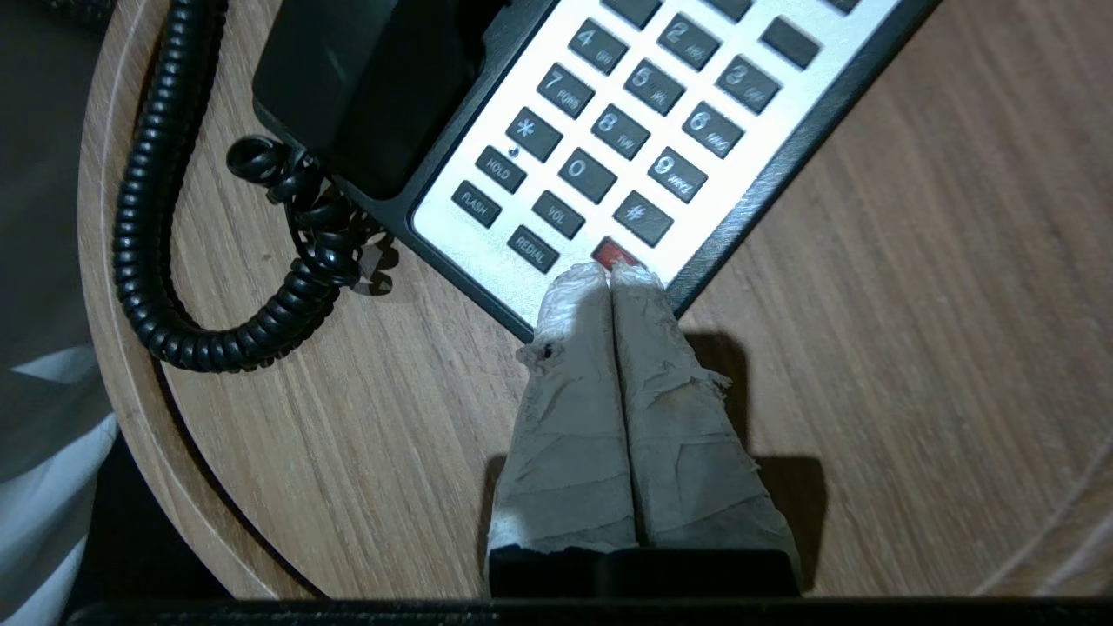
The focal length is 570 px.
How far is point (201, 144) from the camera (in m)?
0.219
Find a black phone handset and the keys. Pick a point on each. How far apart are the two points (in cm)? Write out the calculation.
Black phone handset: pixel (365, 87), depth ≈ 14.4 cm
Keys: pixel (626, 130), depth ≈ 15.8 cm
Gap across the image ≈ 6.9 cm
Depth gap = 15.8 - 14.4 = 1.4 cm
Total distance = √(gap across the image² + depth gap²) = √(6.9² + 1.4²) = 7.0 cm
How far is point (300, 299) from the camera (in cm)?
19.6
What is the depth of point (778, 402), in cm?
19.2
